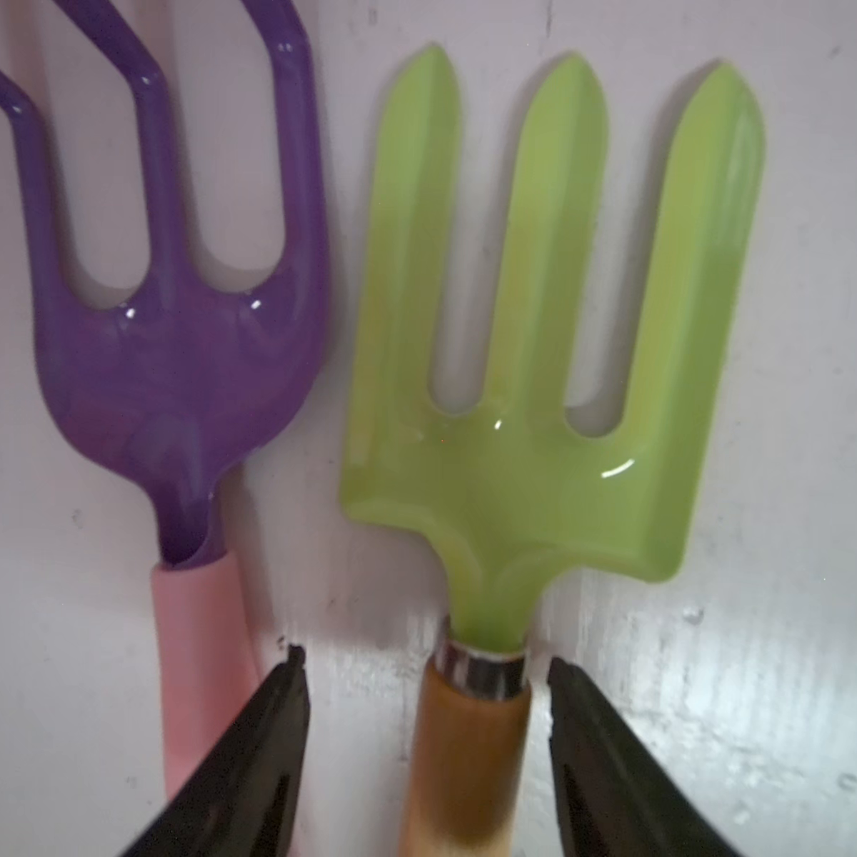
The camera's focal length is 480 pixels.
Can you confirm the green fork seen at (536, 460) lies to the right of the end effector? Answer yes or no. -> yes
Which way is the purple fork seen at (180, 371) from the fingertips, left or right, and how far? Answer in a sentence. -> The arm's lateral step to align the jaws with the purple fork seen at (180, 371) is 2.0 in left.
In the wrist-mounted camera's picture, how far above or below the tool's aim does the green fork seen at (536, 460) appear? Answer in a sentence. -> In gripper coordinates, the vertical delta from the gripper's pointing axis to the green fork seen at (536, 460) is 1.6 in up.
